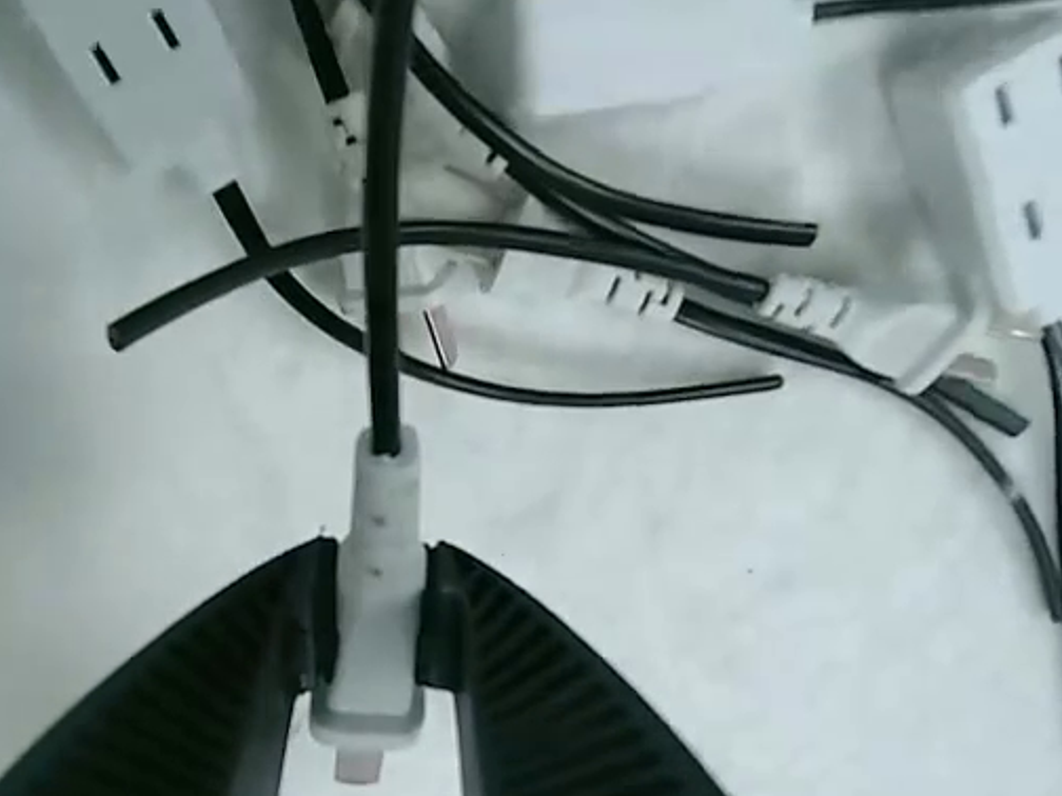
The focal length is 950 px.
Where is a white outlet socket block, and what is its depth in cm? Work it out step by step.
Pixel: (127, 45)
Endpoints: (72, 88), (207, 1)
Apparent size = sqrt((207 - 72)^2 + (88 - 1)^2) = 161 px
True size: about 2.7 cm
Distance = focal length * true size / apparent size = 950 * 2.7 / 161 = 15.9 cm
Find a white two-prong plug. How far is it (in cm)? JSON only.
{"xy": [369, 664], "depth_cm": 12.8}
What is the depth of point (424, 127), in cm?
18.1
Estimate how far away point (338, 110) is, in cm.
16.8
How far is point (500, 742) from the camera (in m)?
0.095
